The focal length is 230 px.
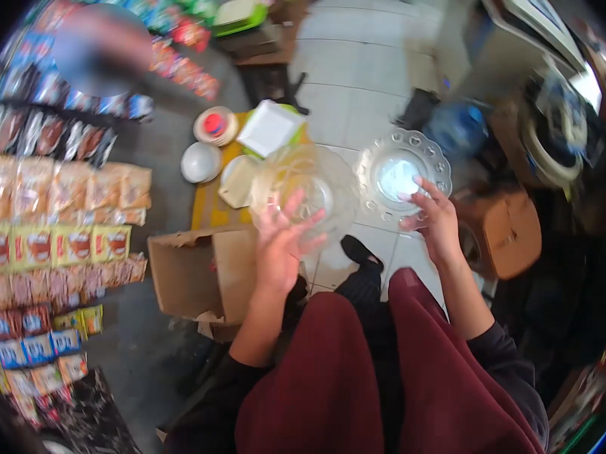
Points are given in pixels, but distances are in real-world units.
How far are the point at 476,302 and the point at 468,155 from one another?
0.99 meters

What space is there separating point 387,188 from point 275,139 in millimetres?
607

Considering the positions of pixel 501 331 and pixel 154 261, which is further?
pixel 154 261

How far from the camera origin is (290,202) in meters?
0.34

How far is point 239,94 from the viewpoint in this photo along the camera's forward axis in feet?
3.45

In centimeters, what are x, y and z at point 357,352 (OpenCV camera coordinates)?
(6.4, 14.8, 24.1)

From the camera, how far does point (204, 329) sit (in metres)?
1.14

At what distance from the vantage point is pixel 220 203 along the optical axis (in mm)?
924

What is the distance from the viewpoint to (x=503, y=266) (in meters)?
0.65

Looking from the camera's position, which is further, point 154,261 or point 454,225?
point 154,261

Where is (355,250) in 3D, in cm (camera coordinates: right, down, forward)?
(28.6, 12.9, 124.5)

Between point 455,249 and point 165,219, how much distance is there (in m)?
1.02

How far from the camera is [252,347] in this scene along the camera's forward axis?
30.9 cm

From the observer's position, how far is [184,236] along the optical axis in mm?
553

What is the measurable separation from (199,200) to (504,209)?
1.26 metres

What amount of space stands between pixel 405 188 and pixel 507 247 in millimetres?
701

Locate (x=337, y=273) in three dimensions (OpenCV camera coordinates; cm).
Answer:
(19.2, 25.9, 126.2)

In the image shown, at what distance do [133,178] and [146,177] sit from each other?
0.162ft

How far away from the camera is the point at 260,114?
0.83 m

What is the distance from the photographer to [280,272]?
293 mm
